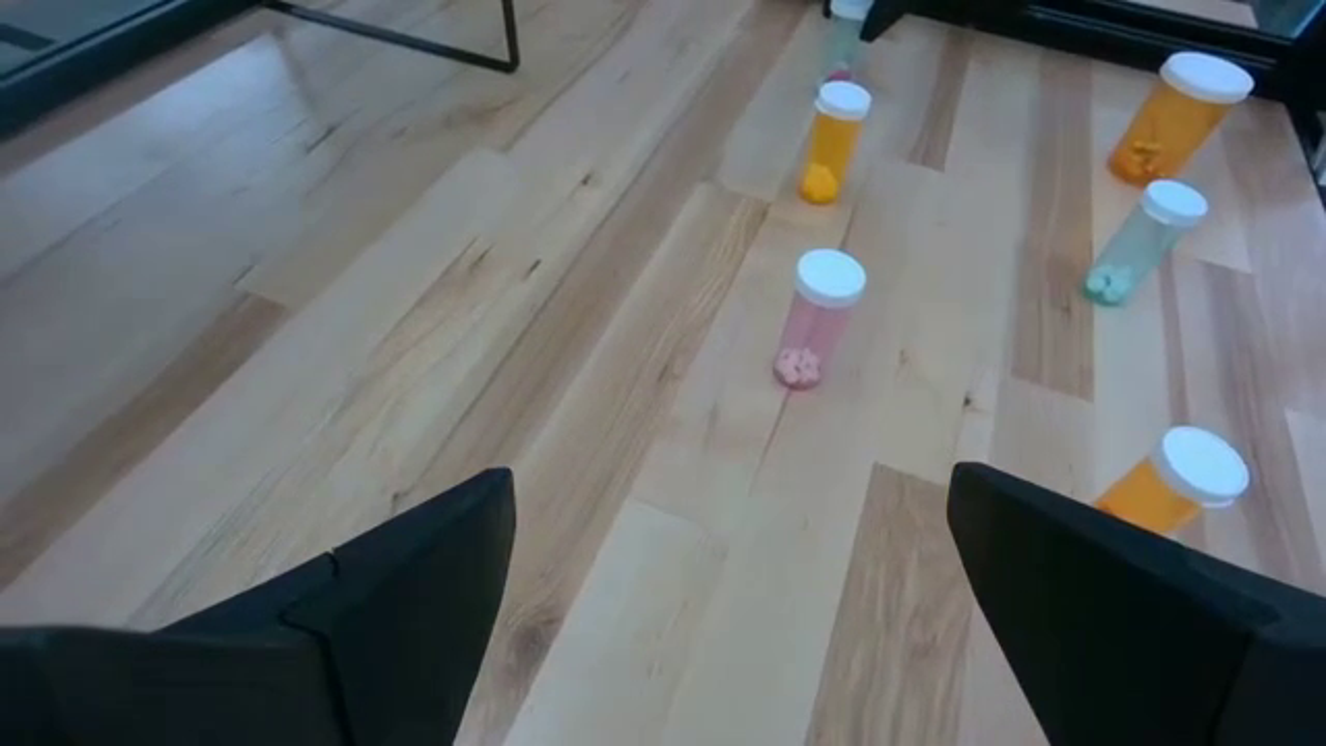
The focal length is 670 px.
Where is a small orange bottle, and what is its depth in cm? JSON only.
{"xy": [844, 100], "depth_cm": 34.1}
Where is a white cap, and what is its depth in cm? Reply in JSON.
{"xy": [1198, 73], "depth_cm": 37.8}
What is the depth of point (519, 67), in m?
0.454
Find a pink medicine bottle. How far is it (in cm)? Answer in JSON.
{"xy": [831, 272], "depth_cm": 25.8}
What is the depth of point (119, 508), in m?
0.242
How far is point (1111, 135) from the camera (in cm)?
45.7
